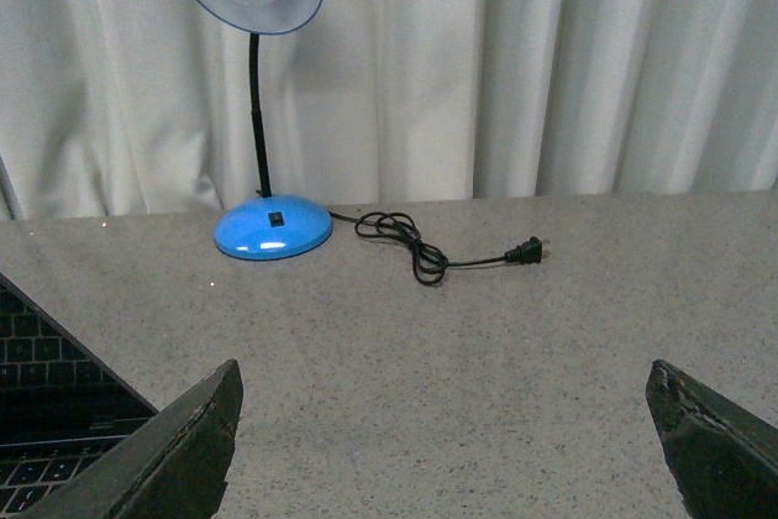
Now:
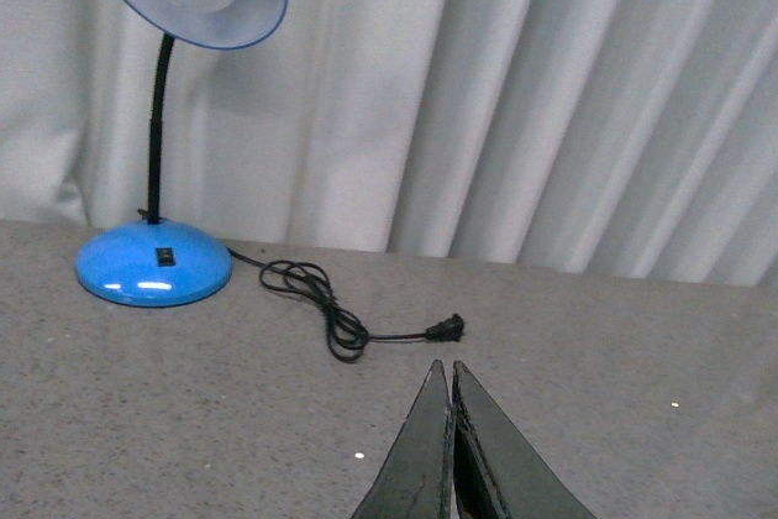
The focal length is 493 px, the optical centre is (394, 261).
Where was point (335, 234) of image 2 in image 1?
[422, 188]
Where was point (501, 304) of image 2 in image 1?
[589, 229]
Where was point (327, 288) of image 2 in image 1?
[414, 230]
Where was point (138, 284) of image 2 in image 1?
[261, 245]
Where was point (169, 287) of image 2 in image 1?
[284, 244]
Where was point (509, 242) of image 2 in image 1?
[597, 173]
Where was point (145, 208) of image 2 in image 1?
[260, 187]
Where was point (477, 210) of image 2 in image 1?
[559, 146]
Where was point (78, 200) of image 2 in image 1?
[212, 190]
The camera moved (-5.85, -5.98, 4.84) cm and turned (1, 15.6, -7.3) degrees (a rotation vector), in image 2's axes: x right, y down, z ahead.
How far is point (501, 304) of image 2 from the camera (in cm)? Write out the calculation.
Match in image 1: (589, 229)
Lens distortion: small
With the camera's turn undone = (589, 229) rotated by (-1, -15.6, 7.3) degrees = (448, 255)
Disparity in x = 448 - 501 = -53 px
Pixels from centre = 448 - 394 = 54 px
Depth = (focal length · move right - pixels from centre · move ahead) / disparity = (493 · (-5.85) - 54 · 4.84) / (-53) = (-2884.05 - 261.36) / (-53) = -3145.41 / (-53) = 59.3 cm
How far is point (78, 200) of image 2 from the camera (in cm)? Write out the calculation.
Match in image 1: (212, 190)
Lens distortion: small
With the camera's turn undone = (212, 190) rotated by (-1, -15.6, 7.3) degrees = (51, 153)
Disparity in y = 153 - 200 = -47 px
Pixels from centre = 153 - 261 = -108 px
Depth = (focal length · move down - pixels from centre · move ahead) / disparity = (493 · (-5.98) - (-108) · 4.84) / (-47) = (-2948.14 - (-522.72)) / (-47) = -2425.42 / (-47) = 51.6 cm
